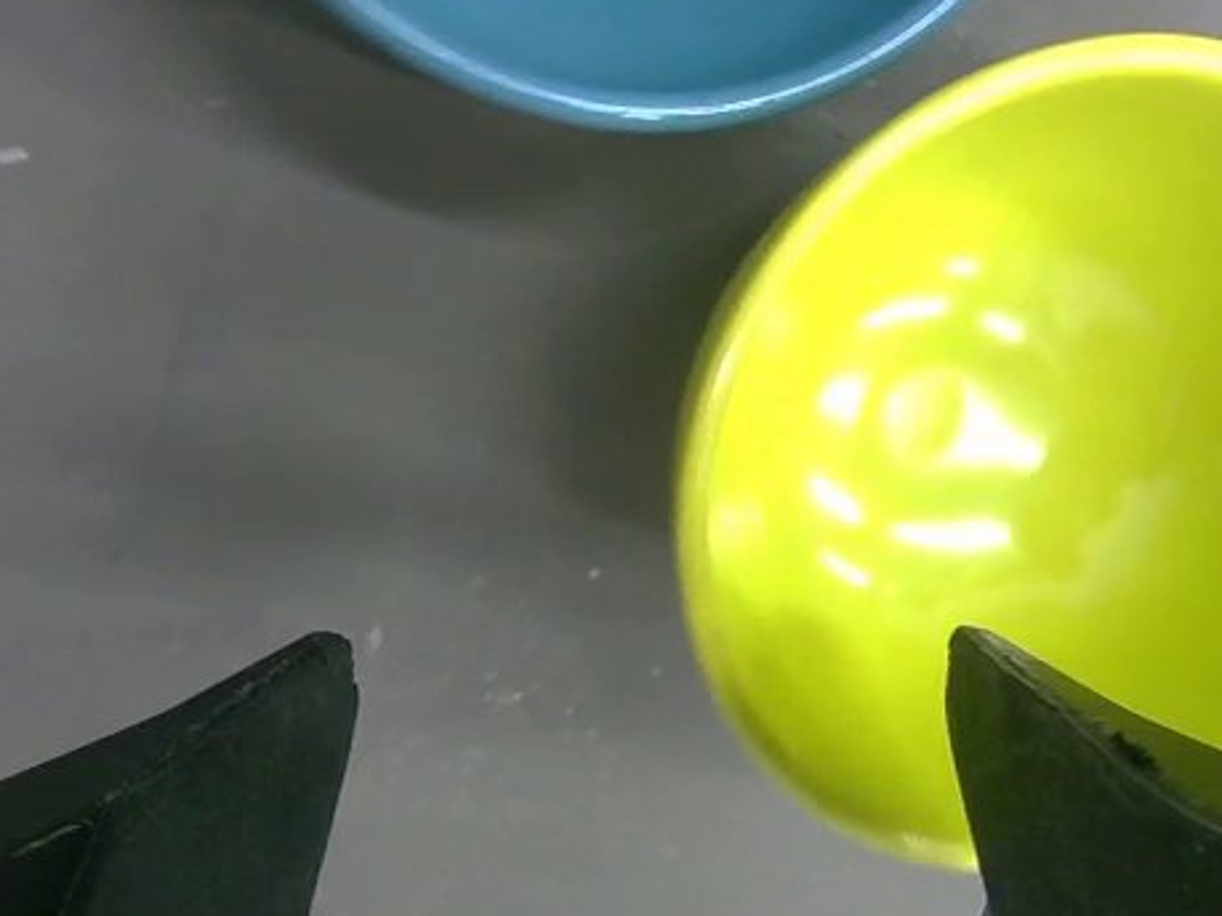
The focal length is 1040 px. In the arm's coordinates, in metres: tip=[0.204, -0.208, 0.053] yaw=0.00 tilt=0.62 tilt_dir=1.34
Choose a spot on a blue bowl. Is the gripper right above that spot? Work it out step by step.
Blue bowl: pixel (605, 3)
Going straight down, the gripper lands at: (612, 571)
Offset right in the image ≈ -0.002 m
Offset up in the image ≈ 0.090 m
Image right, in the arm's axes = (cos(yaw), sin(yaw)) = (cos(0.00), sin(0.00)) = (1.000, 0.000)
Image up, in the arm's axes = (-sin(yaw), cos(yaw)) = (0.000, 1.000)
Move = offset right × image right + offset up × image up = -0.002 × (1.000, 0.000) + 0.090 × (0.000, 1.000) = (-0.002, 0.090) m
New position = tip + move = (0.204, -0.208) + (-0.002, 0.090) = (0.202, -0.118) m
Distance to move = √((-0.002)² + 0.090²) = 0.090 m
Lined up (within 0.02 m)? 0.090 ≥ 0.02, so no
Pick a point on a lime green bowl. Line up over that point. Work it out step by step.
Lime green bowl: pixel (1090, 376)
Going straight down, the gripper lands at: (612, 571)
Offset right in the image ≈ 0.076 m
Offset up in the image ≈ 0.036 m
Image right, in the arm's axes = (cos(yaw), sin(yaw)) = (cos(0.00), sin(0.00)) = (1.000, 0.000)
Image up, in the arm's axes = (-sin(yaw), cos(yaw)) = (0.000, 1.000)
Move = offset right × image right + offset up × image up = 0.076 × (1.000, 0.000) + 0.036 × (0.000, 1.000) = (0.076, 0.036) m
New position = tip + move = (0.204, -0.208) + (0.076, 0.036) = (0.280, -0.172) m
Distance to move = √(0.076² + 0.036²) = 0.084 m
Lined up before the move (within 0.02 m)? 0.084 ≥ 0.02, so no
